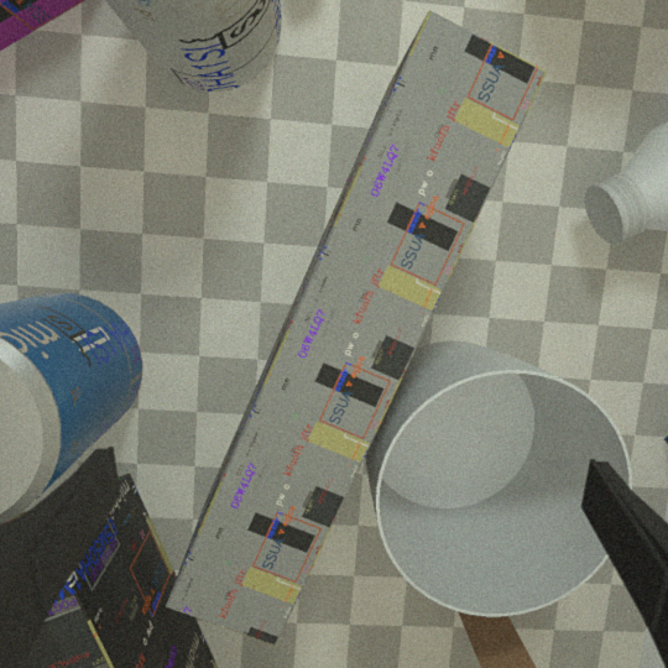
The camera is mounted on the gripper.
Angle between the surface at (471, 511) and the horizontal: 84°
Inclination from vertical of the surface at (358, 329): 90°
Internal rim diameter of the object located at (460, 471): 10.0 centimetres
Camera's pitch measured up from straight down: 10°
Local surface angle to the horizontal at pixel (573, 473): 87°
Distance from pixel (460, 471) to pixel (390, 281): 15.2 centimetres
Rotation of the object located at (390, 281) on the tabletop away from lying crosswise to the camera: 66°
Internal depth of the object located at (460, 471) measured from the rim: 8.6 centimetres
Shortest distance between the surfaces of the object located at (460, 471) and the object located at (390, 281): 0.7 centimetres
